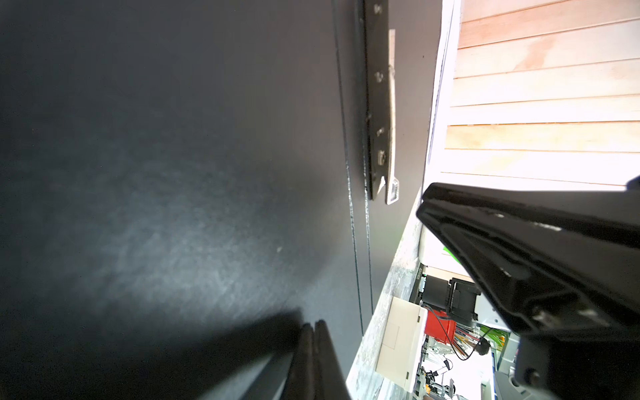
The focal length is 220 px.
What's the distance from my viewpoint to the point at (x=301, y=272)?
8.7 cm
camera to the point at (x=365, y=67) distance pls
10.2 cm
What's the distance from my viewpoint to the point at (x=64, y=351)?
3.4 cm
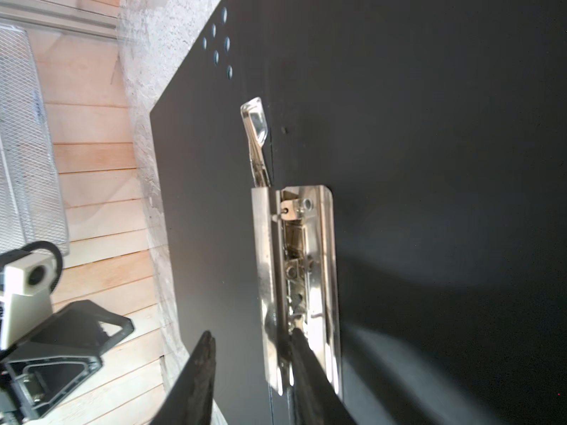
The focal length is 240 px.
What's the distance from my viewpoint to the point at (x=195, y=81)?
17.3 cm
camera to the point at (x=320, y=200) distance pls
9.7 cm
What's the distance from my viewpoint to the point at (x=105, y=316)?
24.4 cm
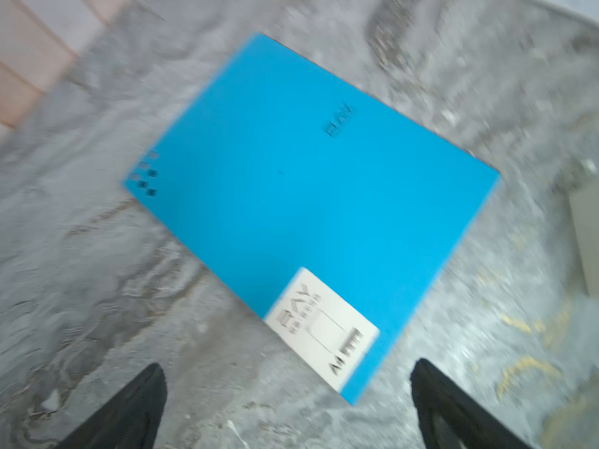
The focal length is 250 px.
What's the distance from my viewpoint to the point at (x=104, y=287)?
26.7 cm
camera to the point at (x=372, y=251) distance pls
23.4 cm
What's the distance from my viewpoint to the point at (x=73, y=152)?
31.0 cm
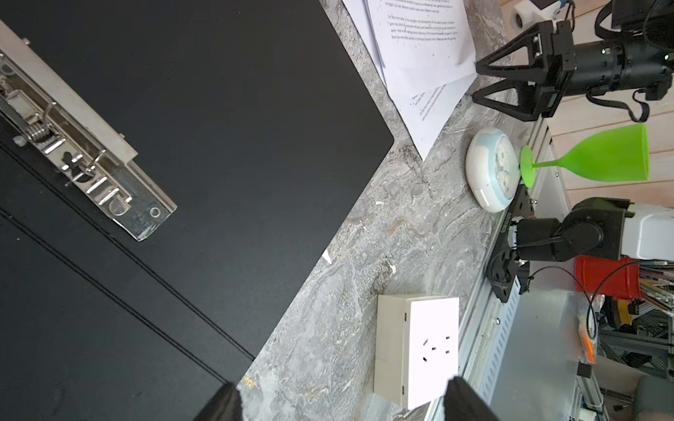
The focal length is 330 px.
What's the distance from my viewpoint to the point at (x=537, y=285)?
61.3 cm
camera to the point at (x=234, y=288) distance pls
22.4 cm
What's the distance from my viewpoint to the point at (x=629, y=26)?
36.7 cm
